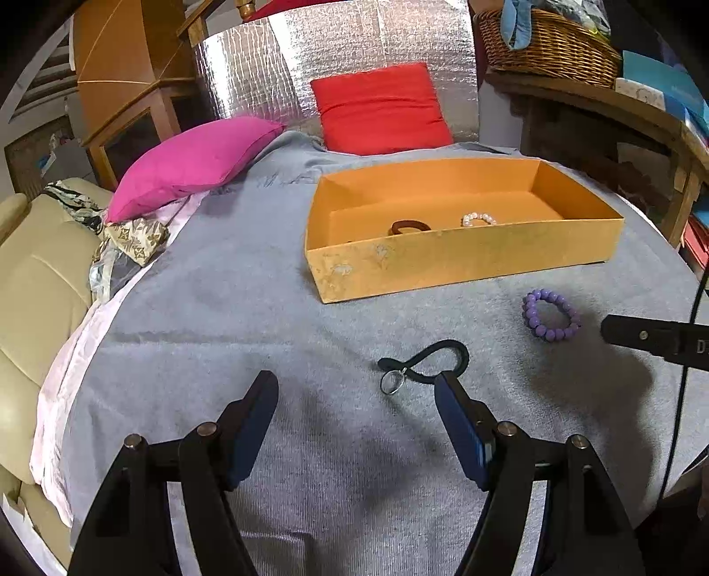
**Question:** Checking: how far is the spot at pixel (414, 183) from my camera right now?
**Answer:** 36.5 cm from the camera.

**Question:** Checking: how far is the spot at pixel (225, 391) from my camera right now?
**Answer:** 20.4 cm from the camera.

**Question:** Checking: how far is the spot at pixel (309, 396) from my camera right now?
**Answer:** 19.2 cm from the camera.

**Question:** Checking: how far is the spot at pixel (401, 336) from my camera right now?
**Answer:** 21.8 cm from the camera.

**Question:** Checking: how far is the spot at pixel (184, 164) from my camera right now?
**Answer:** 38.0 cm from the camera.

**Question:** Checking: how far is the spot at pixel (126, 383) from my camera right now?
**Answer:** 22.2 cm from the camera.

